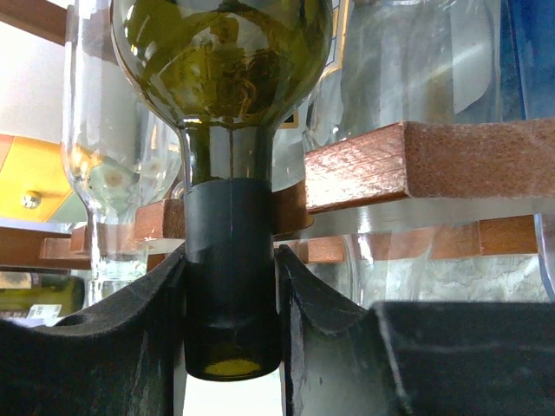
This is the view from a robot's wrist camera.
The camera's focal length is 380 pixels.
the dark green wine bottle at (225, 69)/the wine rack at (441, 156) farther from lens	dark green wine bottle
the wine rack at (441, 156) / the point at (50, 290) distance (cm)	68.7
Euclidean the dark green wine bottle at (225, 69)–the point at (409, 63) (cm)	17.9
